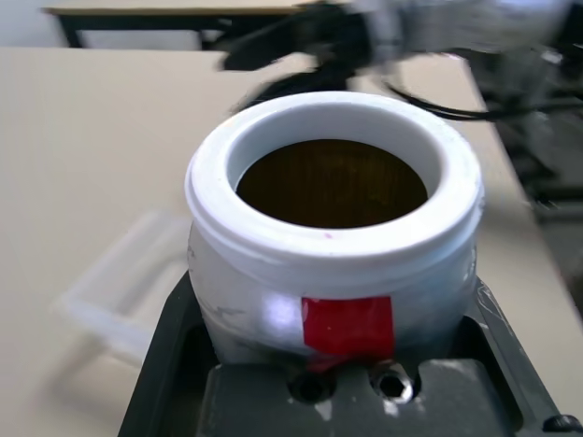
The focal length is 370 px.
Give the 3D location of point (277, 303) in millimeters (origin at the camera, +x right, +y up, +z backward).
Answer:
(-2, -14, -60)

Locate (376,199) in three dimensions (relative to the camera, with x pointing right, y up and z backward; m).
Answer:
(0.021, 0.005, -0.092)

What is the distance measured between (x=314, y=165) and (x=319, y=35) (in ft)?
0.811

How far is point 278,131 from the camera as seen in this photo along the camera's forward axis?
8.3 cm

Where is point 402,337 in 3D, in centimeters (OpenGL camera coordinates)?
(2.0, -2.1, -6.5)

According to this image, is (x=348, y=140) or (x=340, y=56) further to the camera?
(x=340, y=56)

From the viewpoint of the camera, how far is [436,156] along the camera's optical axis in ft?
0.232

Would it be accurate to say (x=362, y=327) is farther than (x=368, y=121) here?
No

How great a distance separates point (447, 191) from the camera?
2.42 inches

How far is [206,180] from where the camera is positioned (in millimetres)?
66

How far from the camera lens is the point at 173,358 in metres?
0.073

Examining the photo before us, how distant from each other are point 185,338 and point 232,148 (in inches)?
1.59

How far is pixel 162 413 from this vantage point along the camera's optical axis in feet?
0.214

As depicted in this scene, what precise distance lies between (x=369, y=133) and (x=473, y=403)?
56 millimetres

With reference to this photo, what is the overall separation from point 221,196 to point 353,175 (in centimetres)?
4.1

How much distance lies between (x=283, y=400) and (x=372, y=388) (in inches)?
0.56

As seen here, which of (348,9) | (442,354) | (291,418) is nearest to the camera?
(291,418)

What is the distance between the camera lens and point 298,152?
88mm

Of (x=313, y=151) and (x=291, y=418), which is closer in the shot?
(x=291, y=418)

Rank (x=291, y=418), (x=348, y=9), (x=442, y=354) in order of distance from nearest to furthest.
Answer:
(x=291, y=418) → (x=442, y=354) → (x=348, y=9)

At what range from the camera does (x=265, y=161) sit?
86 millimetres

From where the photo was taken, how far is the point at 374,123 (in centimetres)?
8.2

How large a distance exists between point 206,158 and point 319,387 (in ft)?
0.150
